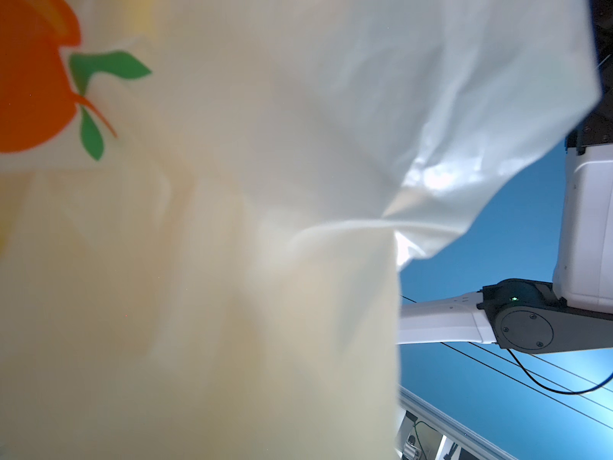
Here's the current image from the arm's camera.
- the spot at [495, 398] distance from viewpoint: 73 cm
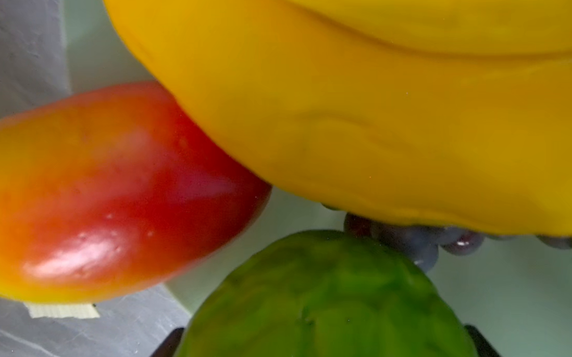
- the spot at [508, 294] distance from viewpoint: 13 cm
